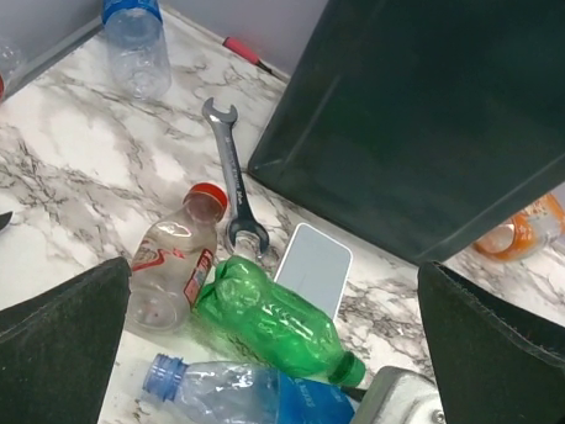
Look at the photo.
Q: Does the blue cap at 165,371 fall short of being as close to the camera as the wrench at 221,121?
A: No.
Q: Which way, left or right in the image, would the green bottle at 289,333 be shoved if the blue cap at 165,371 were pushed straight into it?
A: Right.
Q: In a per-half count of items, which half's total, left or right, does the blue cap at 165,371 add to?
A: Left.
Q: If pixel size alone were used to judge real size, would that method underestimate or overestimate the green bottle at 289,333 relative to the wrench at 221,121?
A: Overestimate.
